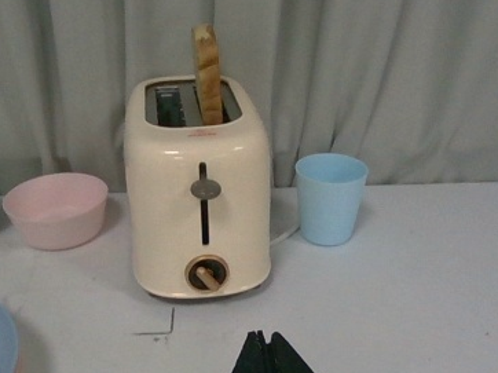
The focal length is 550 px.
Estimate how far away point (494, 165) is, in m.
0.719
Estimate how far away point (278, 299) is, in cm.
53.3
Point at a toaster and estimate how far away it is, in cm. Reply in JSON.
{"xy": [198, 178], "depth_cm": 45.2}
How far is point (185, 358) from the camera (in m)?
0.464
